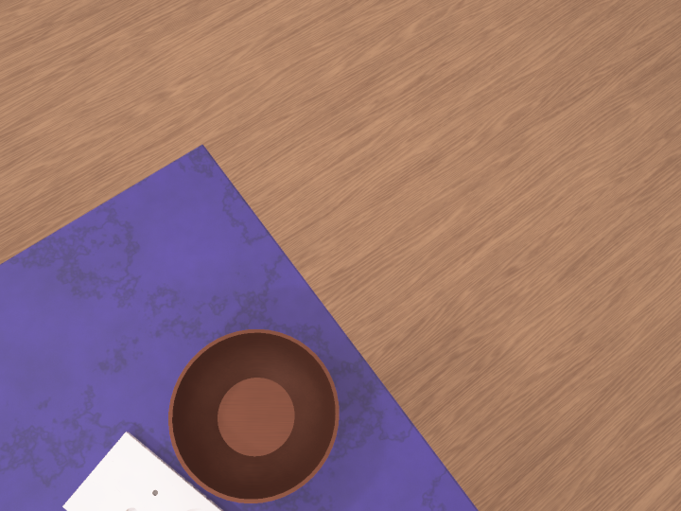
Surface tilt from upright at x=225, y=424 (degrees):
90
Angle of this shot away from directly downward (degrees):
19
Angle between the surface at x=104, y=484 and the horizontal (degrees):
0
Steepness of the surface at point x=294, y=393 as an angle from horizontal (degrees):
41
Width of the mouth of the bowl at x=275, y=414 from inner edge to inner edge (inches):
4.9
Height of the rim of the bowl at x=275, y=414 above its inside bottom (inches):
1.7
